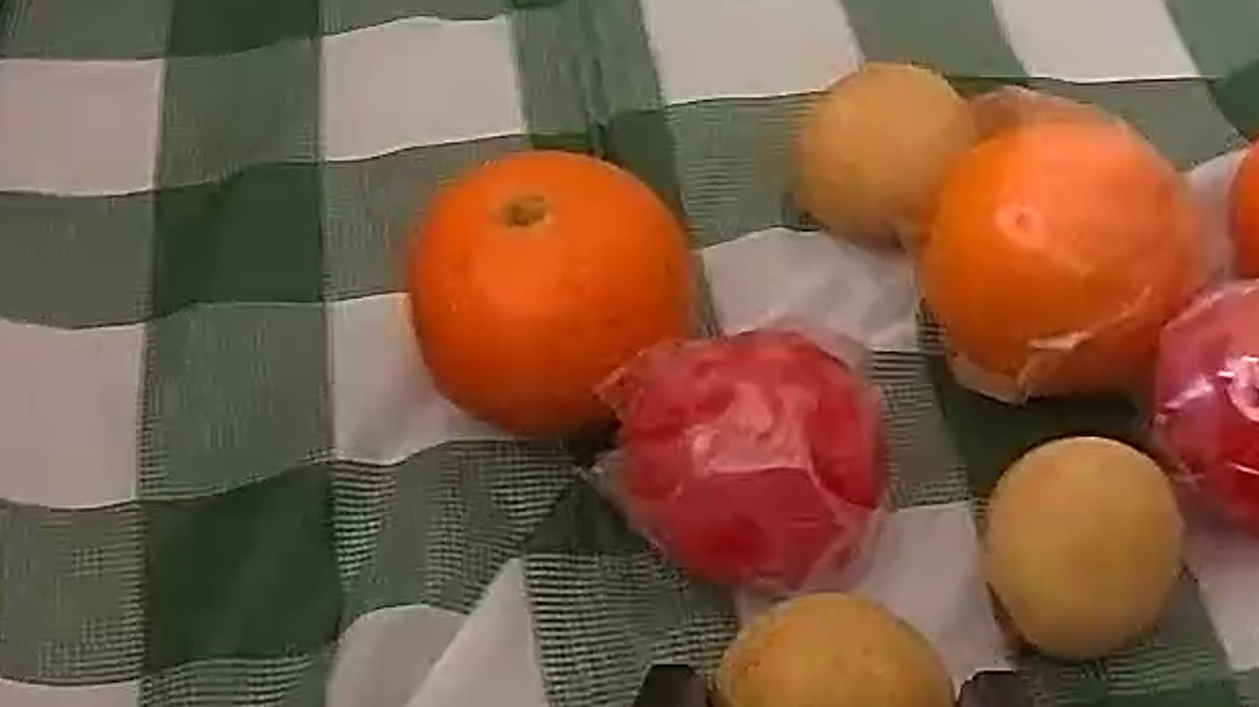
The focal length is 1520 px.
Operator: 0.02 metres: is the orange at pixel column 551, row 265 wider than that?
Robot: Yes
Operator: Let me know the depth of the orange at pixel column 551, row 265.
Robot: 18.4 centimetres
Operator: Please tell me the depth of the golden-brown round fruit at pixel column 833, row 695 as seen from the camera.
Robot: 14.6 centimetres
